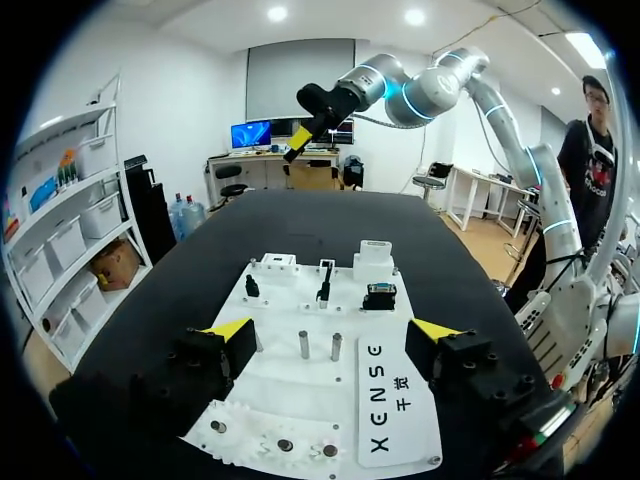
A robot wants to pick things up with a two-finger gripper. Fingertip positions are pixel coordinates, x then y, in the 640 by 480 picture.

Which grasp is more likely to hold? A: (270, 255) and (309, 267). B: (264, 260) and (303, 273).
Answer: B

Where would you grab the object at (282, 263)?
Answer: [[256, 270], [304, 269]]

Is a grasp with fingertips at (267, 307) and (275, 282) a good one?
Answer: No

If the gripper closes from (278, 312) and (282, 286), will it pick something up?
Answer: No

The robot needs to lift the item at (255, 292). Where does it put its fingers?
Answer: [[248, 307], [259, 283]]

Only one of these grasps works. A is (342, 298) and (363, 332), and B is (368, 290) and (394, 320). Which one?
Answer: B

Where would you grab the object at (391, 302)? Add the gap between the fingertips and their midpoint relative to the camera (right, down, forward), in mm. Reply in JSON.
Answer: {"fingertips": [[349, 305], [403, 303]], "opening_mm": 71, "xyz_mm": [60, 75, 253]}

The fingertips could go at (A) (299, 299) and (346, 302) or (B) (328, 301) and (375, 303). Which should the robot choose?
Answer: A

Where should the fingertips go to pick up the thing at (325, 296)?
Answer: [[316, 290], [338, 302]]

